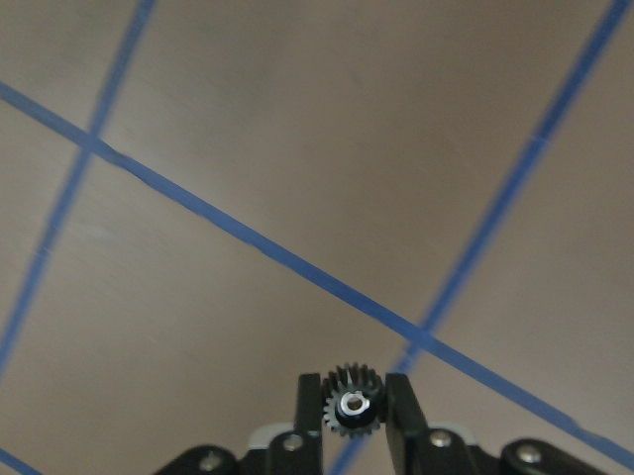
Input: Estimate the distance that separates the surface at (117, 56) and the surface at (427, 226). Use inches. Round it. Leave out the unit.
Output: 9
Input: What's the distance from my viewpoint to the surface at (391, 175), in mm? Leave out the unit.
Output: 275
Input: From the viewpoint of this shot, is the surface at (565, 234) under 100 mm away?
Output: Nope
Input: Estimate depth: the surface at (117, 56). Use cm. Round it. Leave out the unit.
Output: 28
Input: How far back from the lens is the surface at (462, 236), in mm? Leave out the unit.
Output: 275
